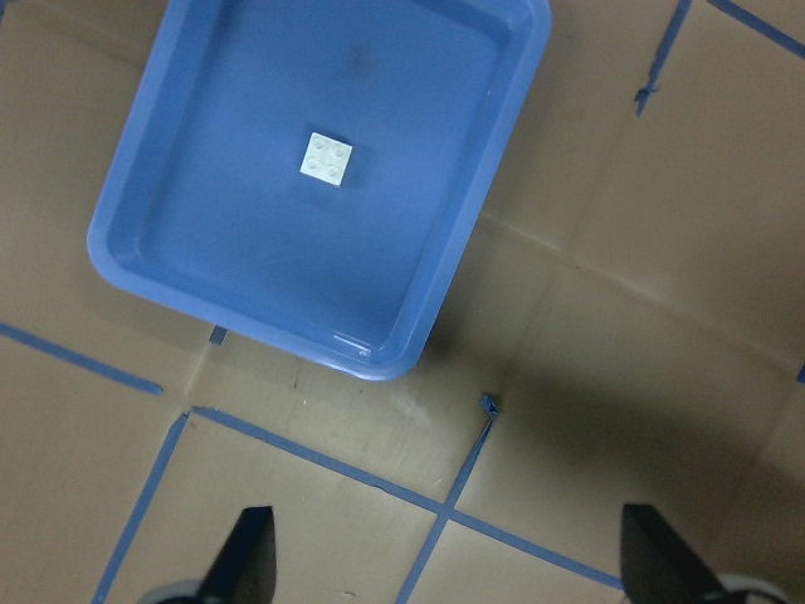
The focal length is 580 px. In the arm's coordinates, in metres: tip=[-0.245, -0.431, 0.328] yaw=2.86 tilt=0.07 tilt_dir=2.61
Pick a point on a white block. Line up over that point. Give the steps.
White block: at (325, 160)
Where the gripper would land: (393, 325)
Offset right in the picture ≈ -0.053 m
Offset up in the picture ≈ 0.134 m
Picture right, in the arm's axes = (cos(yaw), sin(yaw)) = (cos(2.86), sin(2.86)) = (-0.961, 0.278)
Picture up, in the arm's axes = (-sin(yaw), cos(yaw)) = (-0.278, -0.961)
Move = offset right × picture right + offset up × picture up = -0.053 × (-0.961, 0.278) + 0.134 × (-0.278, -0.961) = (0.014, -0.144) m
Goal = tip + move = (-0.245, -0.431) + (0.014, -0.144) = (-0.231, -0.575) m
Distance to move = √(0.014² + (-0.144)²) = 0.145 m
Lined up to begin with (within 0.02 m)? 0.145 ≥ 0.02, so no
